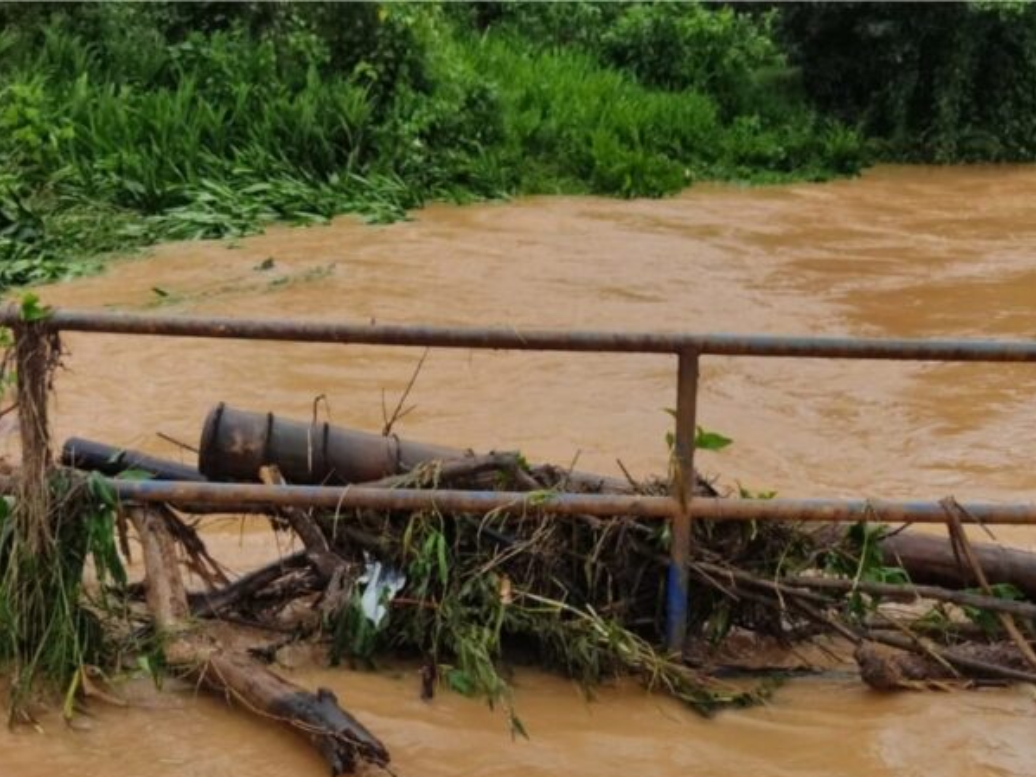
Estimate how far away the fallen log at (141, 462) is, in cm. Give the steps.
Edges: (62, 447), (203, 480)
Real span ~ 36.9 cm
Span in pixels = sqrt((203 - 62)**2 + (480 - 447)**2) = 145 px
Focal length ~ 1360 px
Distance = focal length * real span / span in pixels = 1360 * 36.9 / 145 = 346.1 cm
